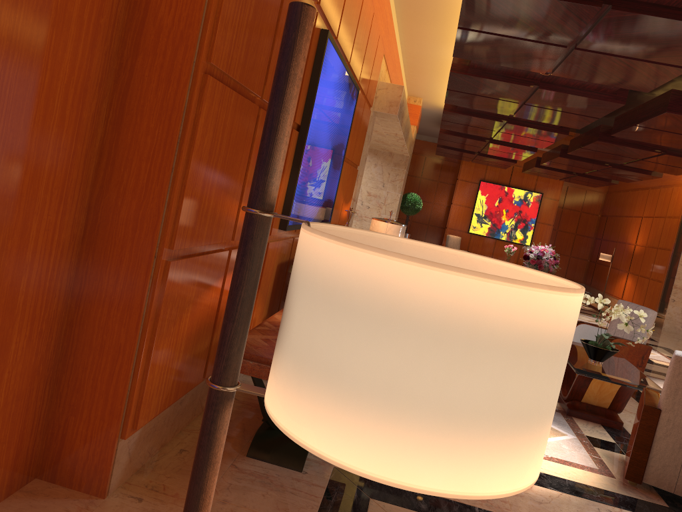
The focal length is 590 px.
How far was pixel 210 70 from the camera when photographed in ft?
8.24

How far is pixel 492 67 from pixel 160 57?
221 inches

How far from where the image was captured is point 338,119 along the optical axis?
535cm

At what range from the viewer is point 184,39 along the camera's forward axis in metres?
2.38

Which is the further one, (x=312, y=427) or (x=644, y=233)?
(x=644, y=233)

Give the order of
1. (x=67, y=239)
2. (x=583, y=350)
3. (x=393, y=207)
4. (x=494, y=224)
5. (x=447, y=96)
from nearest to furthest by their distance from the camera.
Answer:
(x=67, y=239)
(x=583, y=350)
(x=447, y=96)
(x=393, y=207)
(x=494, y=224)

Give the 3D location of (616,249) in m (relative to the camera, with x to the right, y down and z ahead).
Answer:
(8.43, 0.53, 18.06)

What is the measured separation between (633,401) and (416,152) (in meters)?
15.8

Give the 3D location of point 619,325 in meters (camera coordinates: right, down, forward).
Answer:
(2.52, 0.85, 5.36)

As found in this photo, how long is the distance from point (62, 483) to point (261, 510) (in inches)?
34.1

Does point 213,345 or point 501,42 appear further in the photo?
point 501,42

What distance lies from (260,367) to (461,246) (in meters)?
16.7

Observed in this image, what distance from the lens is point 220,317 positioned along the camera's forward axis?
3.36 meters

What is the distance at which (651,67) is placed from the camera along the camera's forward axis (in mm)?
5600

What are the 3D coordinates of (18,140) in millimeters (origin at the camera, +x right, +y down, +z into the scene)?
(-1079, -308, 1977)

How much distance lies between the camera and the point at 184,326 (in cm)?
283

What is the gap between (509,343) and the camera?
1.63 ft

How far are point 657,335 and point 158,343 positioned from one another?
12.5 meters

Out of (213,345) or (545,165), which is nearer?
(213,345)

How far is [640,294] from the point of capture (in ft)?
50.6

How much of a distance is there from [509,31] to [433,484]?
5608mm

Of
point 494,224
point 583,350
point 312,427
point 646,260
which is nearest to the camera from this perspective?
point 312,427

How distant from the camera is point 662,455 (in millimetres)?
3806
